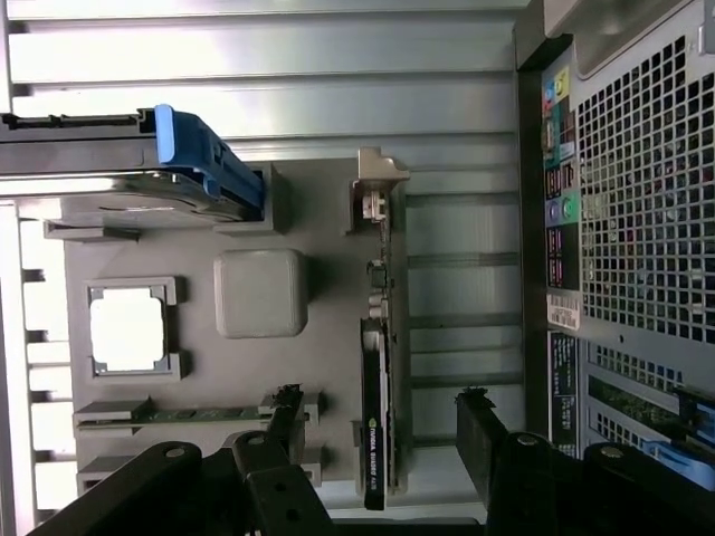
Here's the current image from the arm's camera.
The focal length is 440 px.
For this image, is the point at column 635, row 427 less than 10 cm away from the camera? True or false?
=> false
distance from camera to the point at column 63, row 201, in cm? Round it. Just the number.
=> 15
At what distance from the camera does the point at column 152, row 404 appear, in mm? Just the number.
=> 280
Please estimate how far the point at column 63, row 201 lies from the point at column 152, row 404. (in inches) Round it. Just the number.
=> 7
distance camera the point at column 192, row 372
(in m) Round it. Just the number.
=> 0.28
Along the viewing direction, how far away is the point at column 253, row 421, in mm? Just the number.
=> 260
